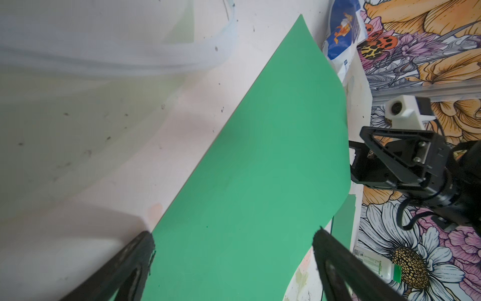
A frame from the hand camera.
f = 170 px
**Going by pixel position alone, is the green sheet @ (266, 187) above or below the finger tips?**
above

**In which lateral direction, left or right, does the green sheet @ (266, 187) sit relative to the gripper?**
right

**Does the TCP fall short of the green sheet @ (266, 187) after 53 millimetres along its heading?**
yes

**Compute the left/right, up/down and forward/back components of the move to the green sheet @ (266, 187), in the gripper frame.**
right: 32 millimetres, down: 25 millimetres and forward: 74 millimetres

